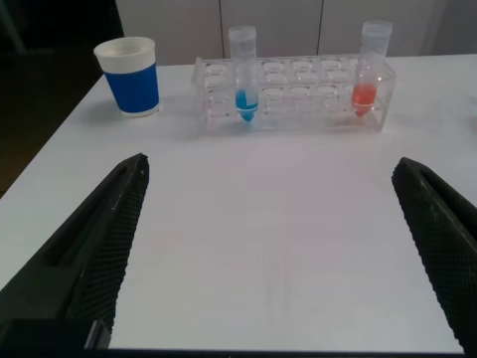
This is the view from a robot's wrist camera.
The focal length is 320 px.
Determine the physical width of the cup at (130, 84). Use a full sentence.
The true width of the cup at (130, 84) is 6.5cm.
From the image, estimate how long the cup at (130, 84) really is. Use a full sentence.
Physically, the cup at (130, 84) is about 10.7cm in length.
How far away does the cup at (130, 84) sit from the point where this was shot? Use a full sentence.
Judging by eye, the cup at (130, 84) is 42.6cm from the camera.
